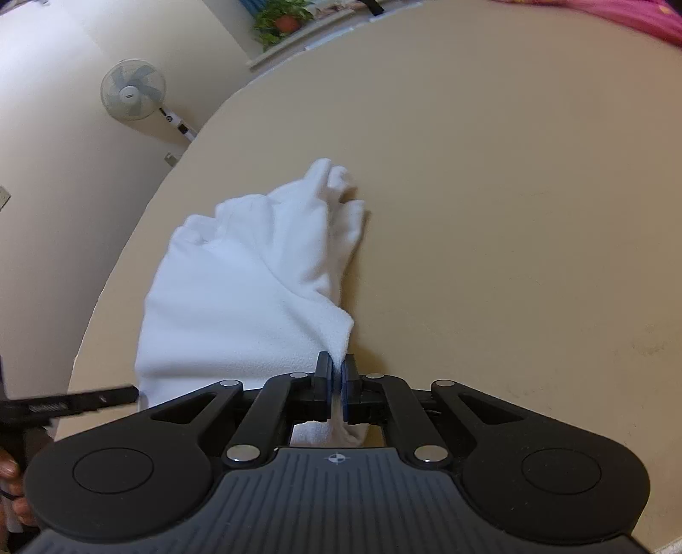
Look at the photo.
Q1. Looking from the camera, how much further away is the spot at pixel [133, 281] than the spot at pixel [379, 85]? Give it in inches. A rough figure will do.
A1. approximately 4 inches

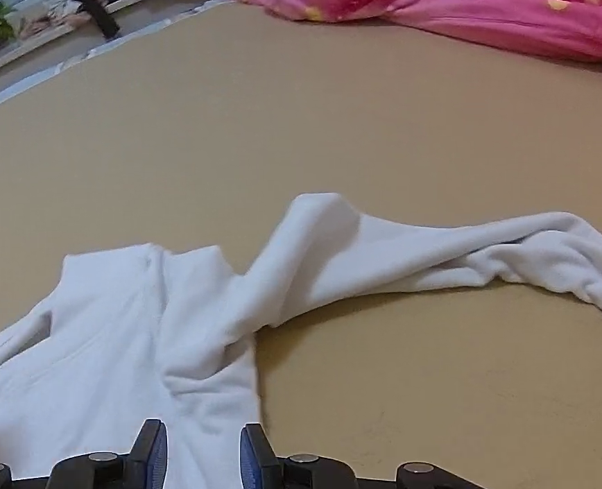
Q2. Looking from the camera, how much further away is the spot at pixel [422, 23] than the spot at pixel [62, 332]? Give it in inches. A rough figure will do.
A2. approximately 16 inches

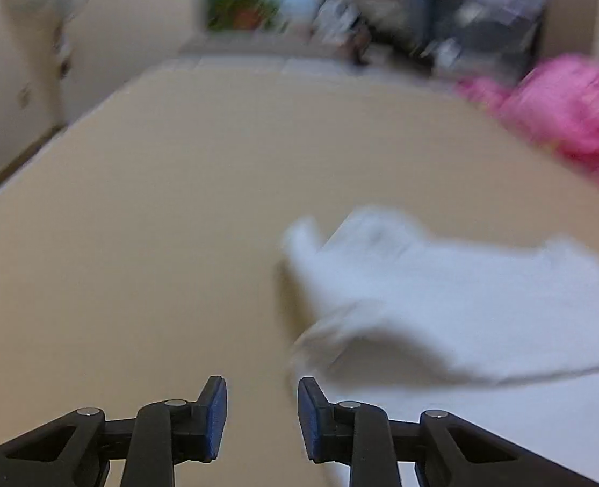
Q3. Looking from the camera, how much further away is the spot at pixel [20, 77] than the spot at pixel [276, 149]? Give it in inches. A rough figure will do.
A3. approximately 31 inches

